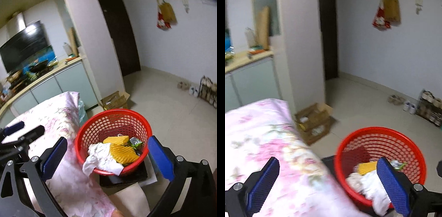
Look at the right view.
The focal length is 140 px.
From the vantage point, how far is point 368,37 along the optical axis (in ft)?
5.818

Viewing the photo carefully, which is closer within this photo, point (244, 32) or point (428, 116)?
point (244, 32)

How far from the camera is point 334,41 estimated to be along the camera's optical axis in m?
2.141

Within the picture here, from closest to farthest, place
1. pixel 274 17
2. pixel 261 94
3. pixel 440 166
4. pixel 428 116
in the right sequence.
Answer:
pixel 440 166 → pixel 274 17 → pixel 261 94 → pixel 428 116

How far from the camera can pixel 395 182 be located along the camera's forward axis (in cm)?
7.4

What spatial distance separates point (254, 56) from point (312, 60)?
1.547 feet

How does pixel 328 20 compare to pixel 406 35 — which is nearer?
pixel 406 35

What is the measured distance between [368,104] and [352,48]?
3.294ft

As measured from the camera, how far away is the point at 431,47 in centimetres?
120.4

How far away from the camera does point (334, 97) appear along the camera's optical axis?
6.045ft

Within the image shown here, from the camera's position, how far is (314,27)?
35.16 inches

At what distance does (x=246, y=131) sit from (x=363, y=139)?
1.011 ft

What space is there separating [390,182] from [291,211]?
0.161 meters

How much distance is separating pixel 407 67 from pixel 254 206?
1.941 meters

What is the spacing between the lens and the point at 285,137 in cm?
28.8

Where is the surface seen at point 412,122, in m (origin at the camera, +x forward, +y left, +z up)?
(1.374, -0.896, -0.136)

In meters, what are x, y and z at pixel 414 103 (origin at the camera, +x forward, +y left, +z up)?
(1.641, -1.101, 0.100)

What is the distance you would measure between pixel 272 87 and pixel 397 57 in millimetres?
1568

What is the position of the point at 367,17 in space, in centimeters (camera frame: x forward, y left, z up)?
(161.9, -49.1, 132.7)

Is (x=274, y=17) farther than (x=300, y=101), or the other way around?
(x=300, y=101)

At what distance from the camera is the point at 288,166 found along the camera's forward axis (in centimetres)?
22.3

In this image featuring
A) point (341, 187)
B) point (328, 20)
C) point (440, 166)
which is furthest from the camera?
point (328, 20)

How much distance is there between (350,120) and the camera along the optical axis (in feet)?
4.698
